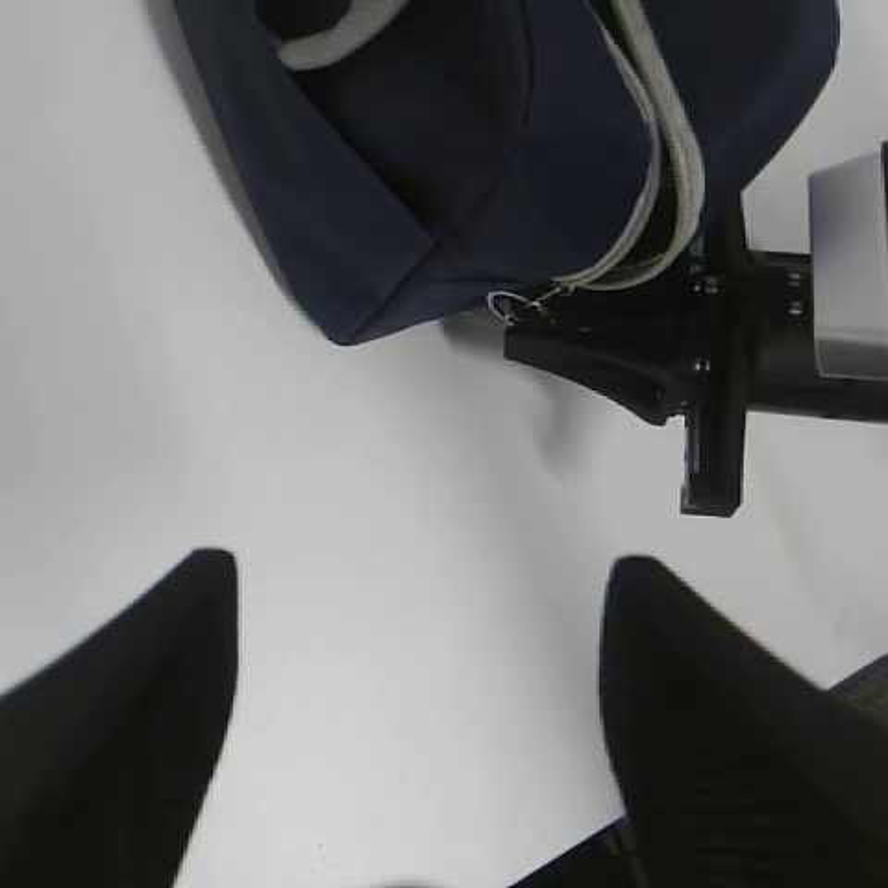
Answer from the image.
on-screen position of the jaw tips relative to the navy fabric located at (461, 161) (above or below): below
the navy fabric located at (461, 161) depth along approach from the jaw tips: 0.170 metres
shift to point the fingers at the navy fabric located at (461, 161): right 0.010 metres; up 0.046 metres
